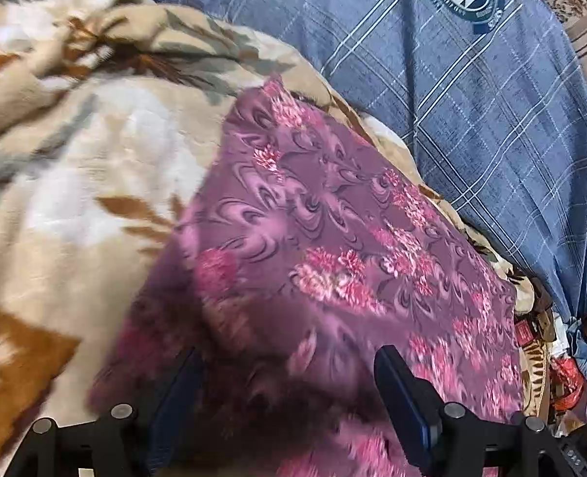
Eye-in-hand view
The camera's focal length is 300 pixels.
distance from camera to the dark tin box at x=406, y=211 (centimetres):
No dark tin box in view.
the spot at x=134, y=121 depth value (centimetres):
14.6
Euclidean distance the spot at x=91, y=143 to the spot at x=126, y=220 (centimetres):
4.8
pixel of the beige leaf-patterned blanket:
x=58, y=185
